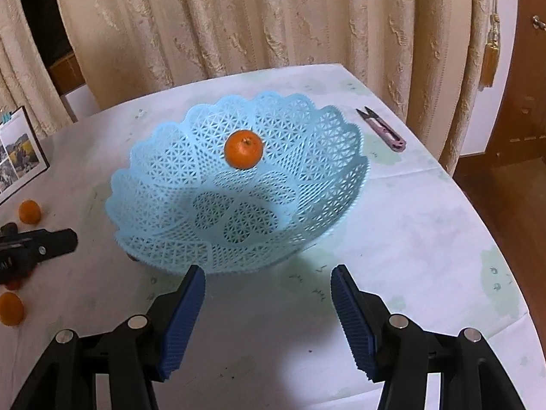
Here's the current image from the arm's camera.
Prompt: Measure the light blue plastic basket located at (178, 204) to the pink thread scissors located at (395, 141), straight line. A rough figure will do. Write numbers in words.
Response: nine inches

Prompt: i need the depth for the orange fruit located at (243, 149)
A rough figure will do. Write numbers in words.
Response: ten inches

